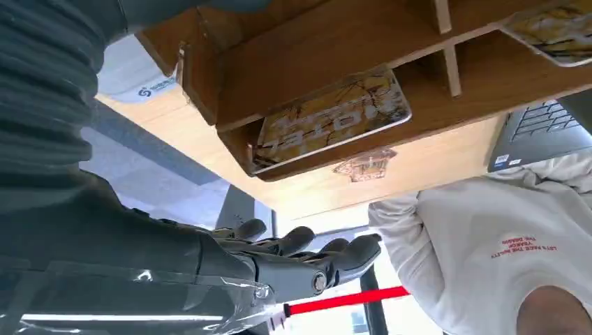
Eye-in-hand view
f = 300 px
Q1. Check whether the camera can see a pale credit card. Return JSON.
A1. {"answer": false}

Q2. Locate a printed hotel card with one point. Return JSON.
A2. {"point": [329, 118]}

